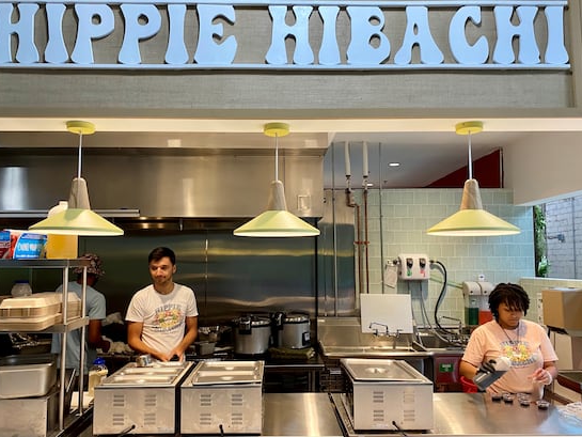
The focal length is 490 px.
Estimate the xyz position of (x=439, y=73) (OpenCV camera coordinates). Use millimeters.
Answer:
(556, -545, 1865)

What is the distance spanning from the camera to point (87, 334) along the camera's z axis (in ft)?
12.6

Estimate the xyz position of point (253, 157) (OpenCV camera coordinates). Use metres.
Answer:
(-0.31, -0.50, 4.02)

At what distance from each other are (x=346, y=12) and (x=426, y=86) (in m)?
0.41

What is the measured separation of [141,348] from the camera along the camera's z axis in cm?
327

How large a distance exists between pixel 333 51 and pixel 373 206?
10.3ft

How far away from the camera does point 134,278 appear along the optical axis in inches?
176

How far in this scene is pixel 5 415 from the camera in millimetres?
1864

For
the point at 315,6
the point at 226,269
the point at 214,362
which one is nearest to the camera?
the point at 315,6

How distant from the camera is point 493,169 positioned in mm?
5319

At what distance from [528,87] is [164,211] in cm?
285

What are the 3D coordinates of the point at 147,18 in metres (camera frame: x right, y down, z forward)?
(-0.53, -0.74, 1.81)

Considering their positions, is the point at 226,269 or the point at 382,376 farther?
the point at 226,269

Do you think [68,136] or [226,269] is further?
[226,269]

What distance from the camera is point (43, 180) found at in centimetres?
395

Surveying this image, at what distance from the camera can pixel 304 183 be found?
4023mm

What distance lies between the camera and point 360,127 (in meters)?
1.99

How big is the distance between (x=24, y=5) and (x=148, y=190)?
2.23 m

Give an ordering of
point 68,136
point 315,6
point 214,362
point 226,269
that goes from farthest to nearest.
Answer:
point 226,269
point 68,136
point 214,362
point 315,6

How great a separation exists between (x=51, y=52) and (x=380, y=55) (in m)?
1.21

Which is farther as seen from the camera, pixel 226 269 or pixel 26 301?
pixel 226 269

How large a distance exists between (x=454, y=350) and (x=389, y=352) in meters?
0.53

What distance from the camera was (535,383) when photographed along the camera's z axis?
8.97 feet
